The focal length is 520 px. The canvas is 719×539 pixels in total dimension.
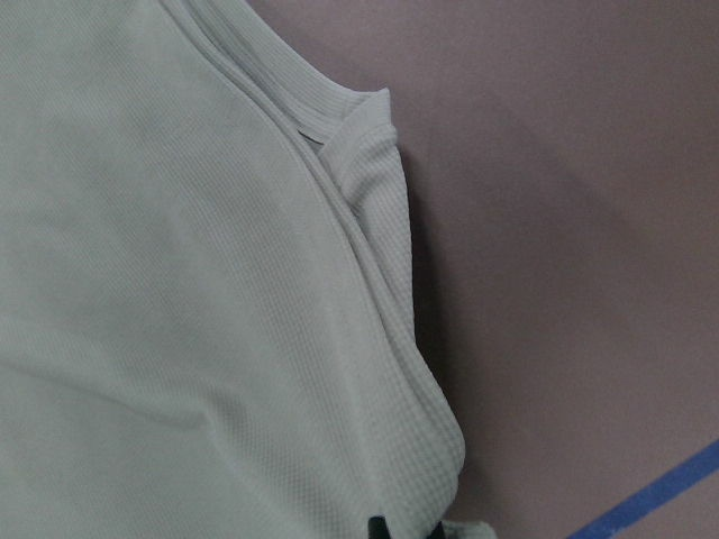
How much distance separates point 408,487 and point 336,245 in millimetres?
100

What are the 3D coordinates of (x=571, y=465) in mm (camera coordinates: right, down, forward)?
(92, 86, 226)

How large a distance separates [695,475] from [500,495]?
3.15 inches

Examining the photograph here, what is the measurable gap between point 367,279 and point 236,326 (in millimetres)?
75

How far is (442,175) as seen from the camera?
0.23 metres

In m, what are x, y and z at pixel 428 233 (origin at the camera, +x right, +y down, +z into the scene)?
(0.031, -0.016, 0.237)

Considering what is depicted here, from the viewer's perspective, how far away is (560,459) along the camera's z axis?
0.23m

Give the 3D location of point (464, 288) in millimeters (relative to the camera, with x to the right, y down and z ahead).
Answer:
(47, 9, 234)

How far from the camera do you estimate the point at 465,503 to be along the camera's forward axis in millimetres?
236

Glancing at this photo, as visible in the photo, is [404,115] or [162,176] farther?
[162,176]

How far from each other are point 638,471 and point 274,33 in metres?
0.26

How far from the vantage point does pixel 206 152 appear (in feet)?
0.83

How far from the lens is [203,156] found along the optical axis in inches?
10.01

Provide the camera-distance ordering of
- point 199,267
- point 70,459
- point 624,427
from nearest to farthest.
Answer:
point 624,427 → point 199,267 → point 70,459

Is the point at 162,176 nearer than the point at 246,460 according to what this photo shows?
No

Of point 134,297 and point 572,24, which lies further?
point 134,297

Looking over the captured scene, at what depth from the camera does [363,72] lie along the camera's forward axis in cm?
24.2

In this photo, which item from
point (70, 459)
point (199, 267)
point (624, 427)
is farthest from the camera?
point (70, 459)

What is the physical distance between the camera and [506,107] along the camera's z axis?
22.8 cm

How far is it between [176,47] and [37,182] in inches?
4.14

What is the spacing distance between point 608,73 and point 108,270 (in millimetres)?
251

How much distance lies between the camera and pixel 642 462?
0.22 m

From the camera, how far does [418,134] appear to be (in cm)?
23.7
